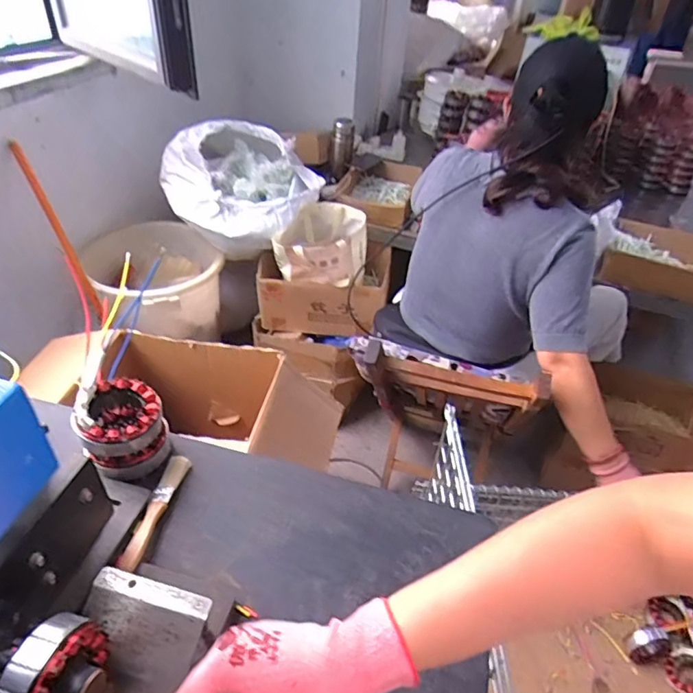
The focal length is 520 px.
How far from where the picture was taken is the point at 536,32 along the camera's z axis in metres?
1.83

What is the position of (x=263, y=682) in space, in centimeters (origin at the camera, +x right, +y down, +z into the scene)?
(-4.6, 18.8, 29.0)

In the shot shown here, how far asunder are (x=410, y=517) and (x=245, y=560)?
18.1 cm

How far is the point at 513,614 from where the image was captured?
321mm

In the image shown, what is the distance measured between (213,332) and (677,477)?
1.39 metres

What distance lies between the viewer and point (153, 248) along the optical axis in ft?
5.29

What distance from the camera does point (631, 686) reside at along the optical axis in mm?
1021

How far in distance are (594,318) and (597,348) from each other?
8.5 cm

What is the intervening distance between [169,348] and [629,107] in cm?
196.4

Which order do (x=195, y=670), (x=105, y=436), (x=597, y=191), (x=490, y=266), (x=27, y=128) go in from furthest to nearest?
(x=597, y=191) → (x=27, y=128) → (x=490, y=266) → (x=105, y=436) → (x=195, y=670)

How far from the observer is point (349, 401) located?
1.56 m

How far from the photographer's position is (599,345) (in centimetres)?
130.5

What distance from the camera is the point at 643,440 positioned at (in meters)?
1.35

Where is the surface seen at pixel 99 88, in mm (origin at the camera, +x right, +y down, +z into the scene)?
(-682, -712, 1432)

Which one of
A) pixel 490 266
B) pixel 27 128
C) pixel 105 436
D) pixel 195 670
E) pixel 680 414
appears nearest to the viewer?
pixel 195 670

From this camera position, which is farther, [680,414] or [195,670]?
[680,414]

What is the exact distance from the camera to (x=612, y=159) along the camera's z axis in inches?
69.23

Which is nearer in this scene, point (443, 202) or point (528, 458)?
point (443, 202)

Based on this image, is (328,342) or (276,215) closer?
(276,215)

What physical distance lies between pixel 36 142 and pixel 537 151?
122.2 cm

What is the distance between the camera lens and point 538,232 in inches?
36.16

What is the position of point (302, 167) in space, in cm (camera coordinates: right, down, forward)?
(-12.5, -51.5, 148.9)

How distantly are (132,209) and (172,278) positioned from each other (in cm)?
24.6
